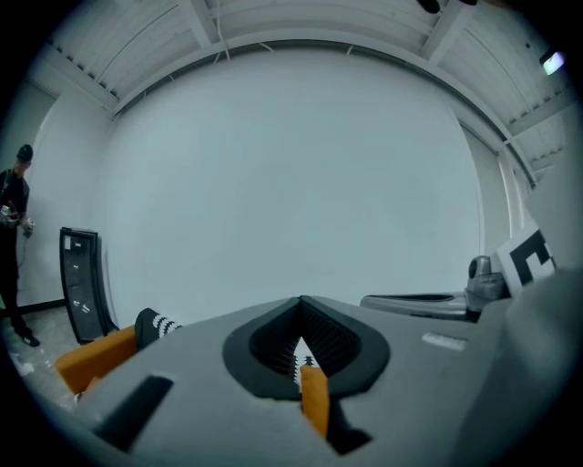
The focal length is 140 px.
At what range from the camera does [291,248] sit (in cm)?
52.2

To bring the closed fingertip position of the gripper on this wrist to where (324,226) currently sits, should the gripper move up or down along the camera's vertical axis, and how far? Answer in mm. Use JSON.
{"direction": "up", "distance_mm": 74}

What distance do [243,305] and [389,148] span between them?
0.971 meters

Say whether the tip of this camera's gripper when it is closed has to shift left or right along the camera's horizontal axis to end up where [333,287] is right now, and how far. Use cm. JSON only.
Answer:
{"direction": "right", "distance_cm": 14.7}

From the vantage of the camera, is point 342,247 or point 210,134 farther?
point 210,134

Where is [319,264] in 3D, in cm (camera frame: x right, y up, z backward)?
(9.6, -12.2, -51.2)

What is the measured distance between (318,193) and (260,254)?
0.329 meters

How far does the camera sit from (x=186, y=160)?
1.900ft

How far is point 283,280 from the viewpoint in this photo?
0.517m

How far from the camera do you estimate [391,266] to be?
49.2 centimetres

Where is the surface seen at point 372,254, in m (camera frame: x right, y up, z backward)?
(0.309, -0.091, -0.501)

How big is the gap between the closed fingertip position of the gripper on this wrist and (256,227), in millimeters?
458

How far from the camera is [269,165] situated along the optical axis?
1.792 ft

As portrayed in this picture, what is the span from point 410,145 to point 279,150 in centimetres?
67.1

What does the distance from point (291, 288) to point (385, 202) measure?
1.715 ft

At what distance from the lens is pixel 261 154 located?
0.552 metres

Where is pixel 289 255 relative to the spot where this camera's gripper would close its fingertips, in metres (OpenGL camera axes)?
(-0.026, -0.038, -0.411)

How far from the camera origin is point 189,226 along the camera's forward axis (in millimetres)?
555

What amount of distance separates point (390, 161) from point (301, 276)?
644 mm

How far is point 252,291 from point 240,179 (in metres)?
0.475

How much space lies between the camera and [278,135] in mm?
553

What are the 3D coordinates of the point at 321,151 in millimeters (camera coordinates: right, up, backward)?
(116, 344, -537)

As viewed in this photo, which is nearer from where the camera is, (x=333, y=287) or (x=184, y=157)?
(x=333, y=287)

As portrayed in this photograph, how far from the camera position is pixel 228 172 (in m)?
0.556
